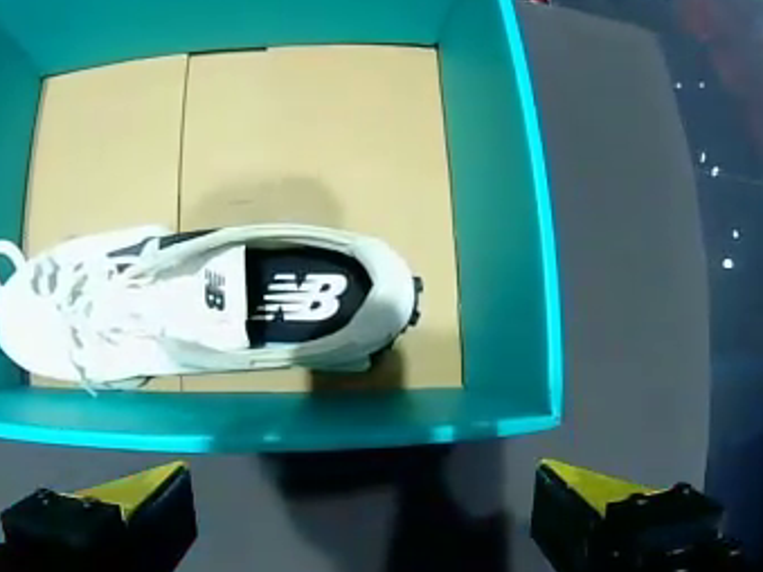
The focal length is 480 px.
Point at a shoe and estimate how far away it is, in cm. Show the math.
Position in the image: (124, 309)
Edge pixels: (198, 232), (208, 372)
Span in the image = √((208 - 198)² + (372 - 232)²) = 140 px
Actual span ≈ 7.2 cm
Distance = focal length × actual span / span in the image = 480 × 7.2 / 140 = 24.7 cm
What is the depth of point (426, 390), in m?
0.33
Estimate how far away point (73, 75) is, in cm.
33.2
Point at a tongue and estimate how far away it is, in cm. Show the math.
Position in the image: (214, 293)
Edge pixels: (211, 258), (214, 348)
Span in the image = √((214 - 211)² + (348 - 258)²) = 90 px
Actual span ≈ 4.7 cm
Distance = focal length × actual span / span in the image = 480 × 4.7 / 90 = 25.1 cm
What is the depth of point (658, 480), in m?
0.37
